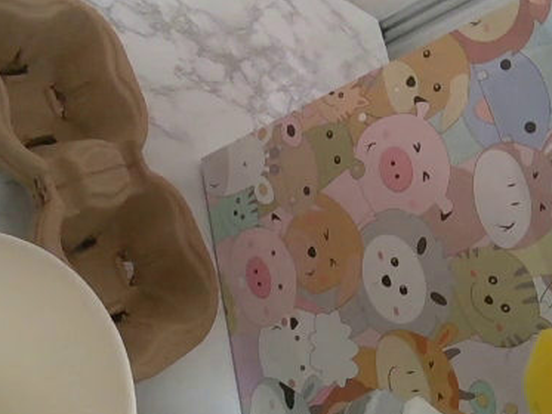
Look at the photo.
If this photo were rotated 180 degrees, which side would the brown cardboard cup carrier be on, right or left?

right

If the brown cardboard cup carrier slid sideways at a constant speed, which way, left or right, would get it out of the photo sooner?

left

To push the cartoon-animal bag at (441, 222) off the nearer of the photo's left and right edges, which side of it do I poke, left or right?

left

